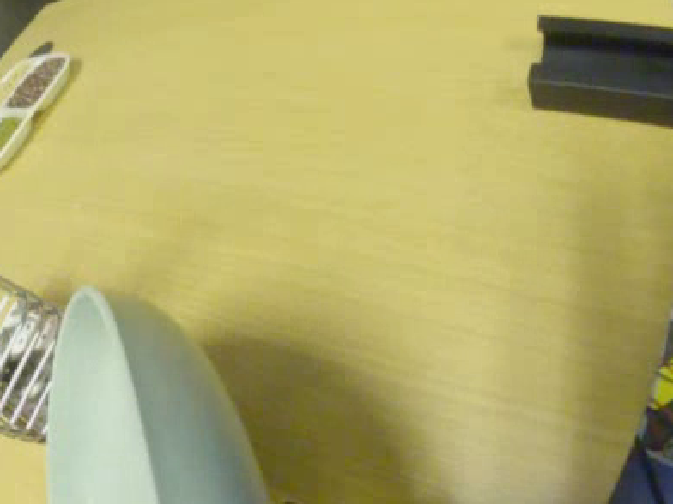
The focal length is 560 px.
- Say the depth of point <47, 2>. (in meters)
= 0.751
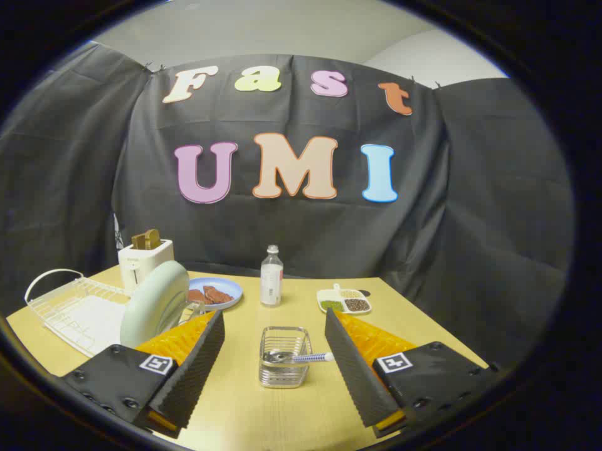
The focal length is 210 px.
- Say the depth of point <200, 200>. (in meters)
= 0.816
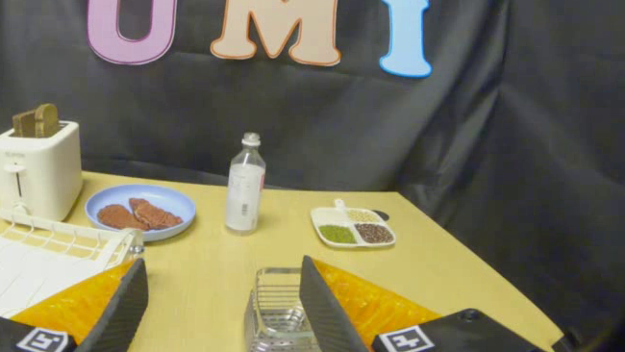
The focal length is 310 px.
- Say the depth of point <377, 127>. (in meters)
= 0.910
